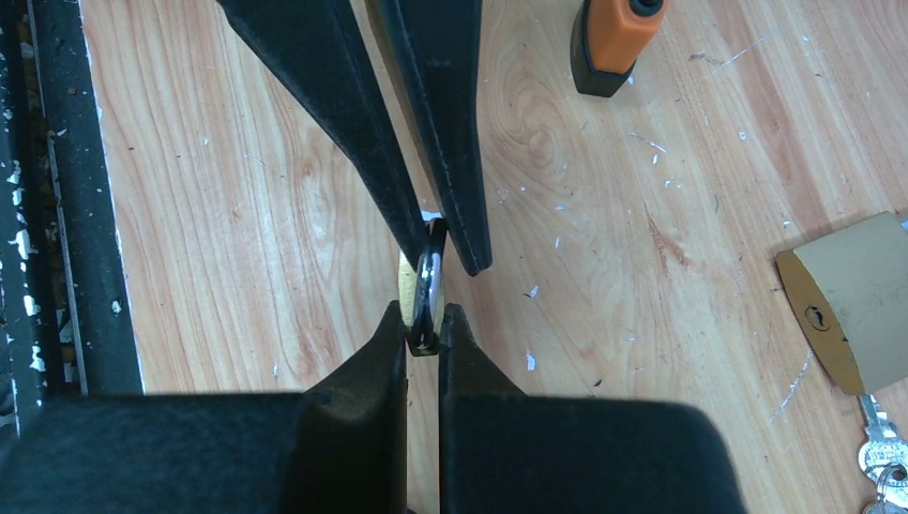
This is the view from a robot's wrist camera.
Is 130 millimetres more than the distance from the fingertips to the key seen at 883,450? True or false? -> False
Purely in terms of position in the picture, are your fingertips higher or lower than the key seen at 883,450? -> Higher
